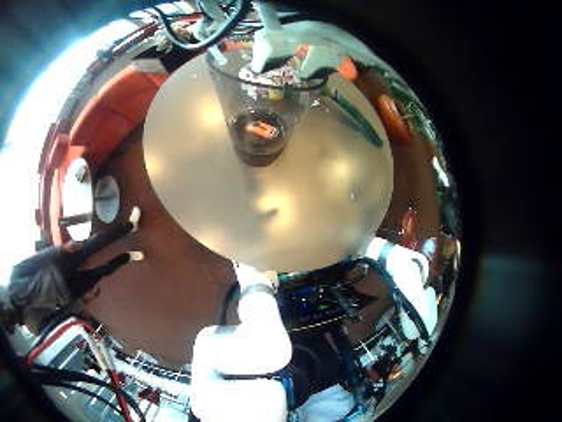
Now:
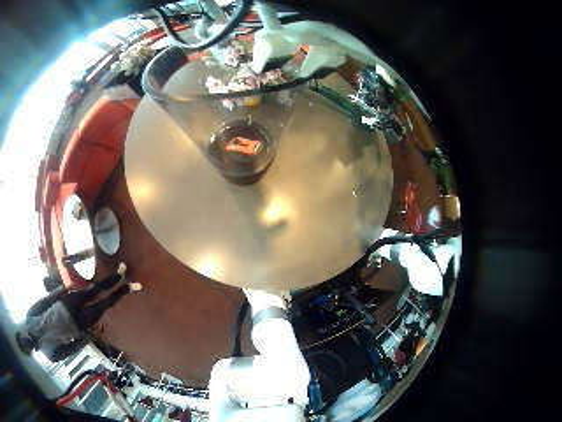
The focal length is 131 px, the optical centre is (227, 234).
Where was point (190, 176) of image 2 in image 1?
[206, 152]
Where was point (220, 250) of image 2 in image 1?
[221, 224]
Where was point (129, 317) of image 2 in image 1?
[116, 289]
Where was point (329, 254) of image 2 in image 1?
[320, 246]
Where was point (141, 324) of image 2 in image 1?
[127, 297]
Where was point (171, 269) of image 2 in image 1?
[165, 246]
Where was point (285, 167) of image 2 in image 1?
[293, 160]
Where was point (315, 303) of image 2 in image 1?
[299, 293]
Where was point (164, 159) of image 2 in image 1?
[183, 133]
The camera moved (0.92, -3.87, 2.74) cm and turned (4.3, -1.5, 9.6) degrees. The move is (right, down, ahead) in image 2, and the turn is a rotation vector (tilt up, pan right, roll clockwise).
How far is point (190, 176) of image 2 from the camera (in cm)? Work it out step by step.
In image 1: (206, 152)
Lens distortion: too large to triangulate
Estimated depth: about 29.9 cm
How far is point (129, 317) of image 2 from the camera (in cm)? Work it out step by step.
In image 1: (116, 289)
Lens distortion: too large to triangulate
Estimated depth: about 155.3 cm
